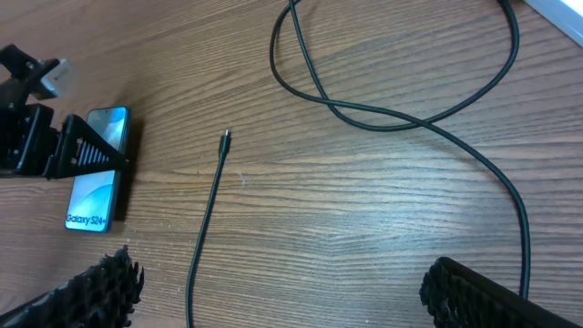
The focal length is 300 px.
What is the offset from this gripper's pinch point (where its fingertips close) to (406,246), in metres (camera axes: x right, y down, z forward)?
(0.097, 0.034, 0.147)

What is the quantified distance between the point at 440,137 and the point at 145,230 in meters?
0.33

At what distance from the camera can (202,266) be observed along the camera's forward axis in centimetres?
31.0

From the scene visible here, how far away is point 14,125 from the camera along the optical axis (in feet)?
0.88

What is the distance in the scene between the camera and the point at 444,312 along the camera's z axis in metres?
0.09

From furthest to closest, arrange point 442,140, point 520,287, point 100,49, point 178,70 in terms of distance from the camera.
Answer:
point 100,49
point 178,70
point 442,140
point 520,287

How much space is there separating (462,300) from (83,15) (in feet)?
2.28

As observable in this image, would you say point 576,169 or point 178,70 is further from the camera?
point 178,70

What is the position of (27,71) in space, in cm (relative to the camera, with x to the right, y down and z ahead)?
(-27.0, -9.4, 30.4)

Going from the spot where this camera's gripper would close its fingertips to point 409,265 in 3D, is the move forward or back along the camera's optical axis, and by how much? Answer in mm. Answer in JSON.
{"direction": "forward", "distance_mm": 143}

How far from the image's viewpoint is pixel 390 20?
0.30 meters

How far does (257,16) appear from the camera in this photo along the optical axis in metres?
0.37

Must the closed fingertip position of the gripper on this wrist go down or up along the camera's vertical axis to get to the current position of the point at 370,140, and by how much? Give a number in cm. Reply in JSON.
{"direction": "up", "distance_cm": 5.5}

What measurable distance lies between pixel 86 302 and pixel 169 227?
0.938 feet

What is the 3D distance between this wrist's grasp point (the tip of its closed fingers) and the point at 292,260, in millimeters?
189

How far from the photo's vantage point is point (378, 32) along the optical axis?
0.30 metres

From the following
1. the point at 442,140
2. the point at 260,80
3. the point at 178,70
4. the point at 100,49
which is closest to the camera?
the point at 442,140

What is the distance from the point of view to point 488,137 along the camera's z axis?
0.24 meters

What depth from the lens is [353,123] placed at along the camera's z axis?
0.28 m

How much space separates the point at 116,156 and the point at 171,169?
0.06 m

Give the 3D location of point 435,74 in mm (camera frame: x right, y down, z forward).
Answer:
(134, -80, 267)

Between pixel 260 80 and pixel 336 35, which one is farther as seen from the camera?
pixel 260 80

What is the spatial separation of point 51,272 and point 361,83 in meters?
0.47

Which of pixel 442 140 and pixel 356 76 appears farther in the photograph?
pixel 356 76

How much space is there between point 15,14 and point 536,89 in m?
0.93

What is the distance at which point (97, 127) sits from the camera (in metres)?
0.38

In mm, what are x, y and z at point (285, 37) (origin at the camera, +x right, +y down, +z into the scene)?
(-4, -145, 343)
